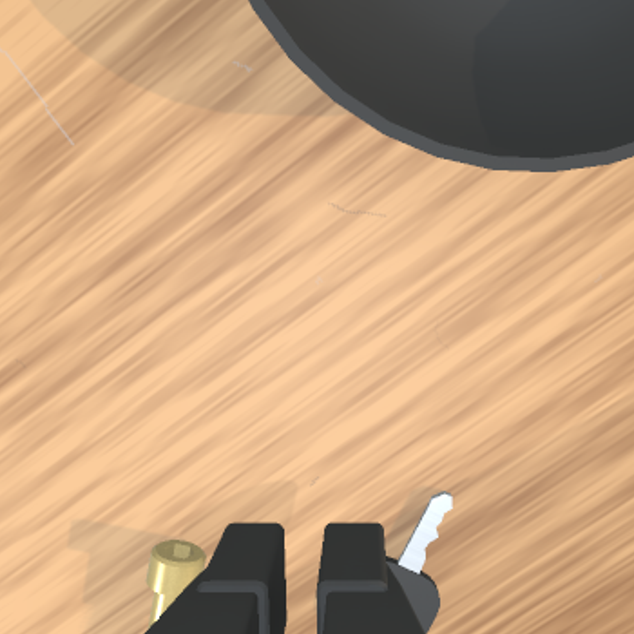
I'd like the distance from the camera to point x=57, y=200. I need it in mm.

Around 206 mm.

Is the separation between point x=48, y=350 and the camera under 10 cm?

No.

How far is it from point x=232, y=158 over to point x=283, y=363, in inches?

Straight line: 2.2 in.

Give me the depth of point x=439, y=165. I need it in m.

I'd say 0.197 m.

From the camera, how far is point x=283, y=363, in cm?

Somewhere near 20.6 cm.

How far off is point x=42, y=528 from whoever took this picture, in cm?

Approximately 21.7 cm.

